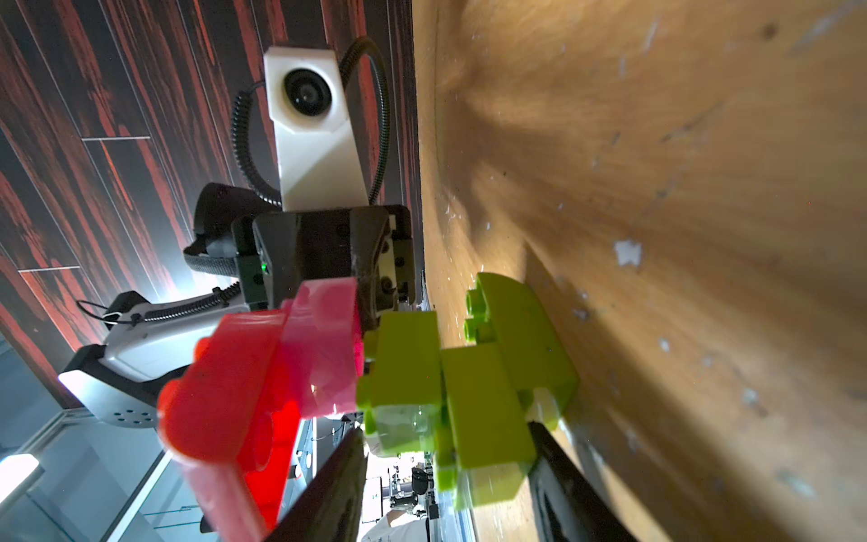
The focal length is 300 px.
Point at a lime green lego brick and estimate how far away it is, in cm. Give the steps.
Location: (495, 450)
Endpoints: (451, 428), (524, 419)
Span in the image = √((524 − 451)² + (428 − 419)²) = 74 px
True span ≈ 1.8 cm
Depth = focal length × true span / span in the image = 300 × 1.8 / 74 = 7.3 cm
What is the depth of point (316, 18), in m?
0.543
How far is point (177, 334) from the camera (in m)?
0.275
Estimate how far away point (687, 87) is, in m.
0.047
